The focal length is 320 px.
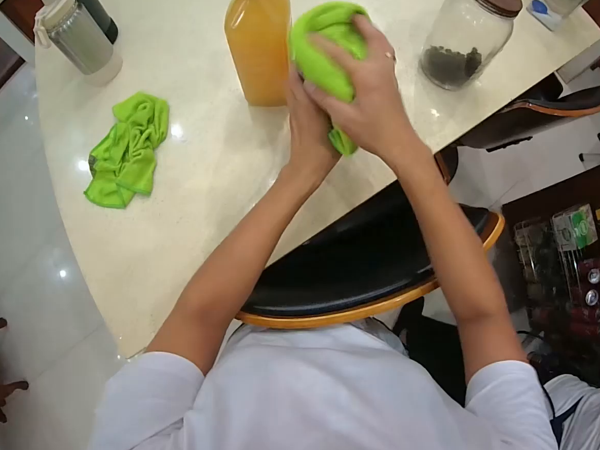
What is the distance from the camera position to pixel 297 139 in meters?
0.355

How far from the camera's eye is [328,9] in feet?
0.838

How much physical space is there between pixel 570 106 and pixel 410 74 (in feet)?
1.208

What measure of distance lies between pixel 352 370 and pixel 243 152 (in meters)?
0.338

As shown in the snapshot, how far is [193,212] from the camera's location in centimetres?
44.7

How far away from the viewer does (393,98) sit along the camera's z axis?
0.270m

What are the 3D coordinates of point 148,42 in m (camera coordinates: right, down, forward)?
(-0.304, -0.351, 0.486)

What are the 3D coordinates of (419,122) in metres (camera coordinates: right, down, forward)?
(0.191, -0.166, 0.466)

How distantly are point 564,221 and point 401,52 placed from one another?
0.755 metres

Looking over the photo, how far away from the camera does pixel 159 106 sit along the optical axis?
0.456m

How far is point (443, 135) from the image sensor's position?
1.501 feet

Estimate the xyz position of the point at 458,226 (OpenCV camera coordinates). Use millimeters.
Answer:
(158, 2, 287)

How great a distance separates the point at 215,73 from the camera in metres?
0.474

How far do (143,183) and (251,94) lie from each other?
0.694 feet

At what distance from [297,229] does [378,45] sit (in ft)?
0.869

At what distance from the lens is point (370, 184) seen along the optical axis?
0.449 m

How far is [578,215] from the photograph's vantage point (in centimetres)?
69.5

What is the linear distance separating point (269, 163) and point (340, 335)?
0.849 feet
